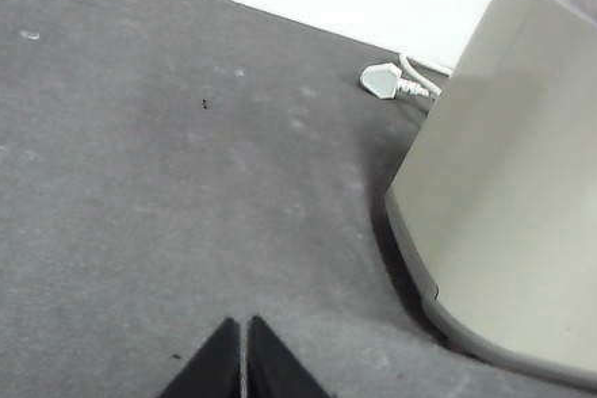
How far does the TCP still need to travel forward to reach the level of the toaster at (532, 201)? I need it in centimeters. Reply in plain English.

Depth-wise, along the approach, the toaster at (532, 201) lies in front of the fingers by 15.2cm.

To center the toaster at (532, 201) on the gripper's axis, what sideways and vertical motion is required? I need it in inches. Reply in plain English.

The in-plane displacement from the gripper axis to the toaster at (532, 201) amounts to 5.0in to the right and 1.3in down.

